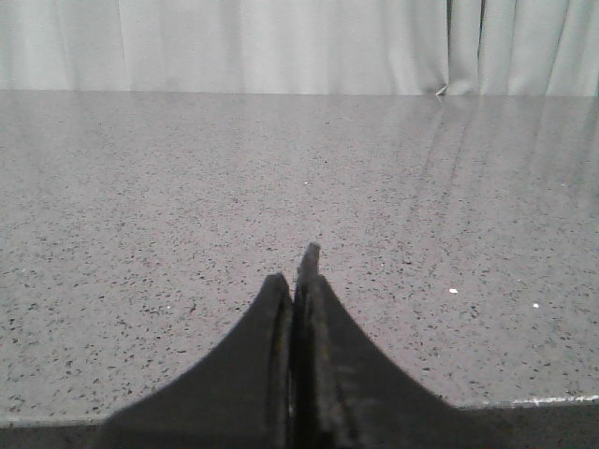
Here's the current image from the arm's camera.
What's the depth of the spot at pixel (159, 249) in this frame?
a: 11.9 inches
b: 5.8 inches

a

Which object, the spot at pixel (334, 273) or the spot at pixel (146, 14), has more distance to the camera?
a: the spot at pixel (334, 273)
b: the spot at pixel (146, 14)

b

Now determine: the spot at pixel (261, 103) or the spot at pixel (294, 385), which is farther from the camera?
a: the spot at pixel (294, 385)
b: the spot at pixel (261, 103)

b

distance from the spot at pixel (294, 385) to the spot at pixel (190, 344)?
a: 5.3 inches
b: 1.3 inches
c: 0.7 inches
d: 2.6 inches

a

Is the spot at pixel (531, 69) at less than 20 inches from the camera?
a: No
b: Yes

a

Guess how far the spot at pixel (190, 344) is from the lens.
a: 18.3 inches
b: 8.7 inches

b

